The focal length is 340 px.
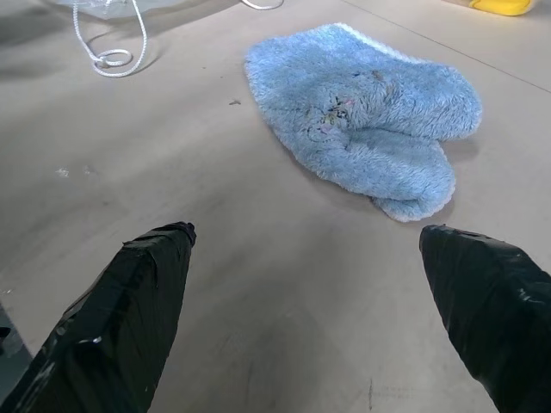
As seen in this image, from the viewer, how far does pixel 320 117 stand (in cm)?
18.0

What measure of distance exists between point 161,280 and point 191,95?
7.99 inches

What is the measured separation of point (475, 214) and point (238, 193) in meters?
0.136

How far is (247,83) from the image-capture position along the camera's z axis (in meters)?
0.264

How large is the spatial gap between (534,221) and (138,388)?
215 millimetres

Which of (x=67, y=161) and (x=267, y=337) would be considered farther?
(x=67, y=161)

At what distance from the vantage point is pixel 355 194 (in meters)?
0.198

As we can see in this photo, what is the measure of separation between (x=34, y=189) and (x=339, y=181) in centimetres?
17.3

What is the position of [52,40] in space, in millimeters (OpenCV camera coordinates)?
(-188, -143, 285)

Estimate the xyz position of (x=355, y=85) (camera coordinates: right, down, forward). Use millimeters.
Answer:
(46, -66, 183)

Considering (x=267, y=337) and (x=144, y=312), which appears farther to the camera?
(x=267, y=337)

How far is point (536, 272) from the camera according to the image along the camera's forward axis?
6.7 cm

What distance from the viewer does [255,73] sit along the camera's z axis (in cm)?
24.6

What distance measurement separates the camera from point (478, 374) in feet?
0.241

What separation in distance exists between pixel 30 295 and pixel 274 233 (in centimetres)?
11.9

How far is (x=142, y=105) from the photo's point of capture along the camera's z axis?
0.240 meters

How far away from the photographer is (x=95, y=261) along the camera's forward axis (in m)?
0.167

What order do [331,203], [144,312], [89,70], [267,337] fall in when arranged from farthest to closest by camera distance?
[89,70] > [331,203] > [267,337] > [144,312]

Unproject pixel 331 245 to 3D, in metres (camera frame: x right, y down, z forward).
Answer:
(0.031, 0.020, 0.176)

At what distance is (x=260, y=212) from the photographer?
0.618 ft

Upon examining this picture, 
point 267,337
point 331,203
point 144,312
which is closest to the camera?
point 144,312

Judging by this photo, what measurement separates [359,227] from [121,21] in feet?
0.961
